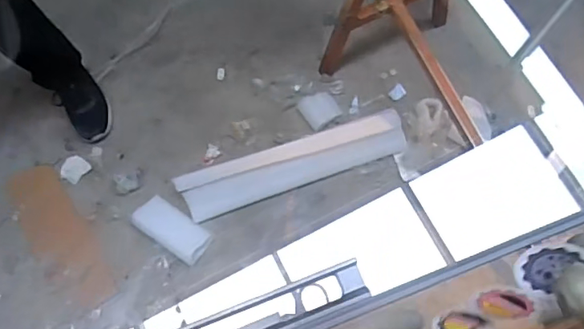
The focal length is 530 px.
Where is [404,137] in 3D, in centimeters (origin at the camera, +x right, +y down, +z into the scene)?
(28.2, -6.7, 133.2)

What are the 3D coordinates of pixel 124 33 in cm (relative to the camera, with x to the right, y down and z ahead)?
(-47.6, -37.3, 151.3)

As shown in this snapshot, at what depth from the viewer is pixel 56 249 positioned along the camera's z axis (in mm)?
1325

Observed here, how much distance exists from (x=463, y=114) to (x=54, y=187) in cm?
102.2

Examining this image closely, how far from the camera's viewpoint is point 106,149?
1.408m

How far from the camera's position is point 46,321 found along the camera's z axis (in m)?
1.271

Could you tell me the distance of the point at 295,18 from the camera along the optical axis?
1520mm

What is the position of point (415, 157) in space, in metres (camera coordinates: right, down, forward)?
(0.314, -0.017, 1.359)

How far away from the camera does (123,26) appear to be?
1515 mm

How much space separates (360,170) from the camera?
1353 mm

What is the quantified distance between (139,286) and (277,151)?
1.530 feet

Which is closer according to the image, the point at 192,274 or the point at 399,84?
the point at 192,274

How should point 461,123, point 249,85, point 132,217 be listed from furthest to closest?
point 249,85
point 132,217
point 461,123

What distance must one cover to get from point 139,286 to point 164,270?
0.073m

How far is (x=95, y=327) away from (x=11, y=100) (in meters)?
0.668

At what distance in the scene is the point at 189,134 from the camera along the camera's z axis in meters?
1.429

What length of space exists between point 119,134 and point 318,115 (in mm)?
536

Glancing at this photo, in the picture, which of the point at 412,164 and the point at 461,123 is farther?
the point at 412,164

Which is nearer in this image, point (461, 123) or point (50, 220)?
point (461, 123)

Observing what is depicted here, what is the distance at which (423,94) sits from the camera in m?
1.453

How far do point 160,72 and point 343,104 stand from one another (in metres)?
0.517

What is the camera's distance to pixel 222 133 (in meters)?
1.429

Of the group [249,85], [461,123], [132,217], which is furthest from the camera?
[249,85]
